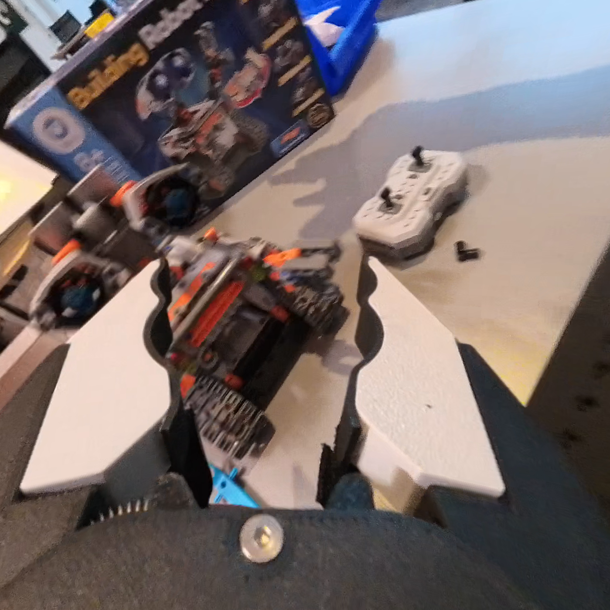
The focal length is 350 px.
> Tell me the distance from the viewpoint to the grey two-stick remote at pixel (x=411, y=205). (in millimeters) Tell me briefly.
Along the camera's viewing axis, the grey two-stick remote at pixel (x=411, y=205) is 301 mm out.
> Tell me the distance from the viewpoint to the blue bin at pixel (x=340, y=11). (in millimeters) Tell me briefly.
Along the camera's viewing axis, the blue bin at pixel (x=340, y=11) is 573 mm out.
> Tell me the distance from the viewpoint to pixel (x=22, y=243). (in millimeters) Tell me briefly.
Along the camera's viewing axis, pixel (x=22, y=243) is 306 mm out.
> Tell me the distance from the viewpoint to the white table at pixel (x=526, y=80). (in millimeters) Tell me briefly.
Along the camera's viewing axis, the white table at pixel (x=526, y=80) is 370 mm out.
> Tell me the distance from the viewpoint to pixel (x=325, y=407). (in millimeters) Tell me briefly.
Along the camera's viewing axis, pixel (x=325, y=407) is 276 mm out.
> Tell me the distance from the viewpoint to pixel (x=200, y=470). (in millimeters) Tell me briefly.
Along the camera's viewing axis, pixel (x=200, y=470) is 268 mm out.
